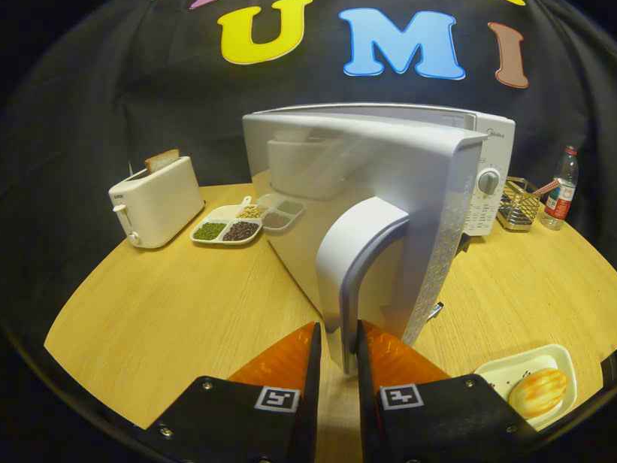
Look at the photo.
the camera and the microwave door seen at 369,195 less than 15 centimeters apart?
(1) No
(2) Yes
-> (2) Yes
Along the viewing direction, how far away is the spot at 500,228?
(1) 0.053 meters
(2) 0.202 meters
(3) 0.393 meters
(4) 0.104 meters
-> (3) 0.393 meters
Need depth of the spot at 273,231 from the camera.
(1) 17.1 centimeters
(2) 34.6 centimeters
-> (2) 34.6 centimeters
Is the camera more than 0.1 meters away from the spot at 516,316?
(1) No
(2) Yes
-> (2) Yes
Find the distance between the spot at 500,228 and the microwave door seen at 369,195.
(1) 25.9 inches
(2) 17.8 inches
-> (2) 17.8 inches
